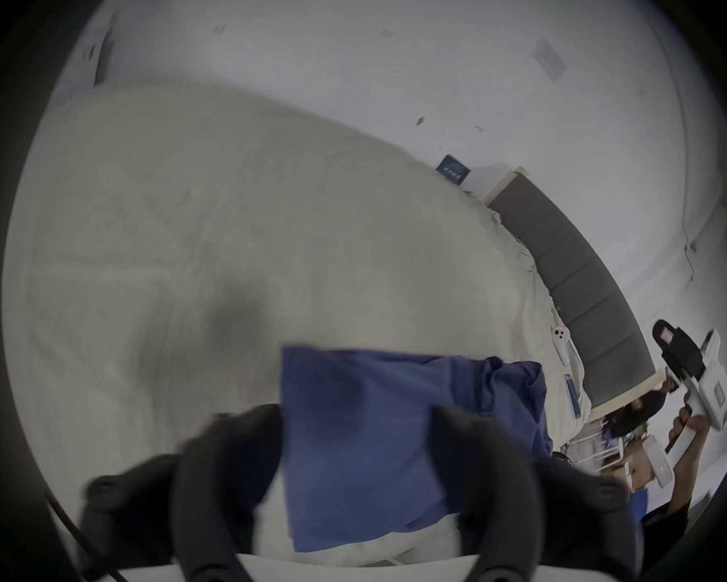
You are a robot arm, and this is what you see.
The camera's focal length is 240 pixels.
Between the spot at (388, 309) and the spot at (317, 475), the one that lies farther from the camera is the spot at (388, 309).
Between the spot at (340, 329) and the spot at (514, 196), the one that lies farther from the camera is the spot at (514, 196).
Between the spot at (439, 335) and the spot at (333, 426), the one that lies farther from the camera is the spot at (439, 335).
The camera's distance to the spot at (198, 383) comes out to fourteen centimetres.
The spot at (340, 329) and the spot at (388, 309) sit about eight centimetres from each other.
